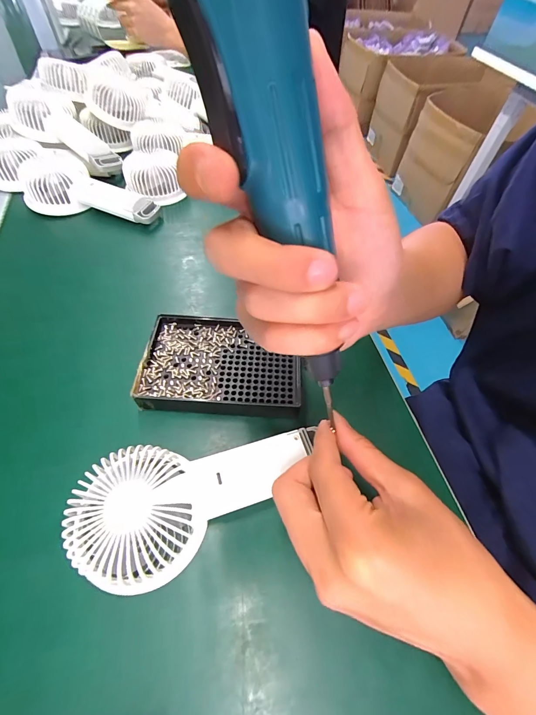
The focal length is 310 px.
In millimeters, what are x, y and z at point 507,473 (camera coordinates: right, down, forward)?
(209, 101, 273)

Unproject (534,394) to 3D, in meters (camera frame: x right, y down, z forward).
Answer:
(0.230, 0.032, 0.270)

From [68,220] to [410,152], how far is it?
1.830 m

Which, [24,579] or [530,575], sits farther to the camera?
[530,575]

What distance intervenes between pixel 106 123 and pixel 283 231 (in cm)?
50.1

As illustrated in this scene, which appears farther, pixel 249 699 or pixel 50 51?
pixel 50 51

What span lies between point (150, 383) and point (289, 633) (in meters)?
0.203

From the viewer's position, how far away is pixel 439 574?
0.134 meters

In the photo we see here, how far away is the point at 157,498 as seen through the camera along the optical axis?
0.650 feet

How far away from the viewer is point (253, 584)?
21.0 cm

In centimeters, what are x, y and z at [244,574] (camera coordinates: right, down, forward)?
(-1.6, 14.7, 21.3)

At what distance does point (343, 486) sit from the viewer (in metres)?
0.157

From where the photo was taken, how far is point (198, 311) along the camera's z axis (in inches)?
13.09

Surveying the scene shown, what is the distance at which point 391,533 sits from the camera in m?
0.137

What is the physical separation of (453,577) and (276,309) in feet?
0.458

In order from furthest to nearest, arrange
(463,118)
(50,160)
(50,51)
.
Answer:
(463,118) → (50,51) → (50,160)

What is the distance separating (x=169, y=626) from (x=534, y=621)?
7.72 inches

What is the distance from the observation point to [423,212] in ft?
5.199

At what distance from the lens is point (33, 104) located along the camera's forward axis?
41.5 cm

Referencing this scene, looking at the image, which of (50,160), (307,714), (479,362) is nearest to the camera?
(307,714)

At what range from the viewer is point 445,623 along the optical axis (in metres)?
0.139

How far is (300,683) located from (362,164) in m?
0.280
